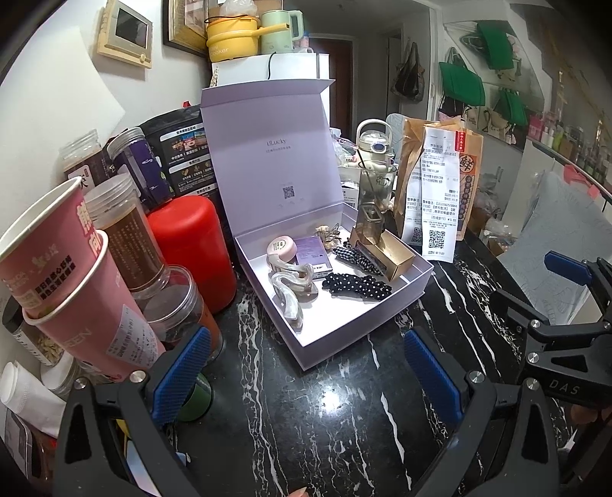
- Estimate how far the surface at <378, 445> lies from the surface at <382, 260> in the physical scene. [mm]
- It's about 246 mm.
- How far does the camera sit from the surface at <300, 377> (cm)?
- 25.2 cm or so.
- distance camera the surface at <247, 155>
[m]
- Approximately 0.340 m.
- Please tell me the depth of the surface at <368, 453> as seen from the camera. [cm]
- Approximately 17.6 cm.
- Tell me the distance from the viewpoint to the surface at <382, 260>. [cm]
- Looks like 32.6 cm.
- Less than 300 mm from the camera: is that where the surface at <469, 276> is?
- no
